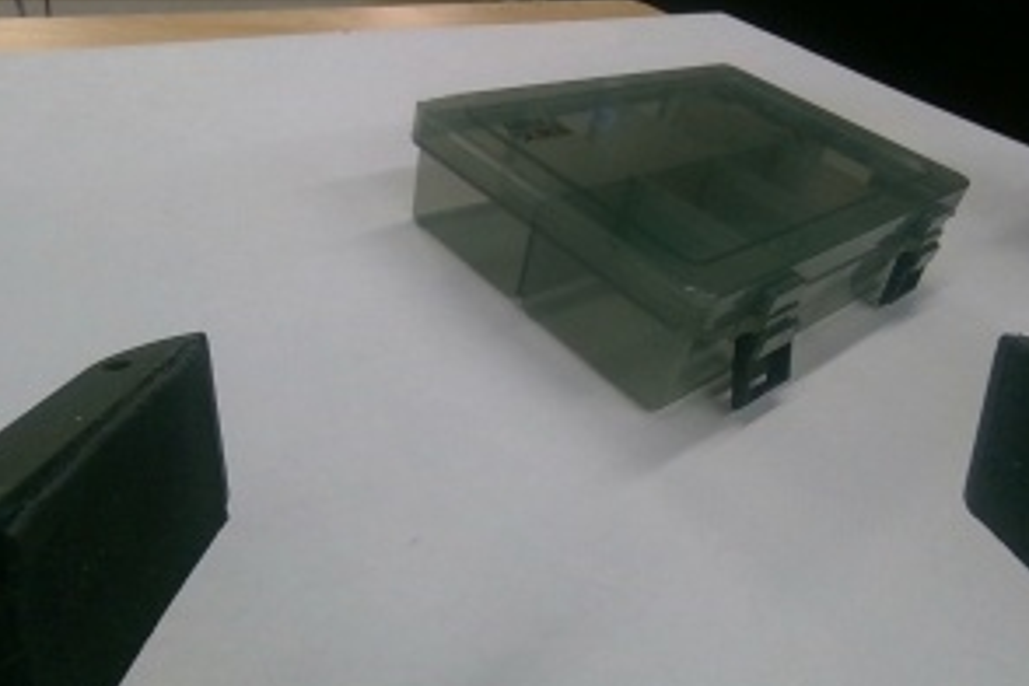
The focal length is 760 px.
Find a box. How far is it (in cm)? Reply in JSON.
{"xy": [670, 204], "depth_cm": 24.8}
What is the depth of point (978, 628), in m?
0.193
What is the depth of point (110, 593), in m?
0.069
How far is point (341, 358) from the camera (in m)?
0.223
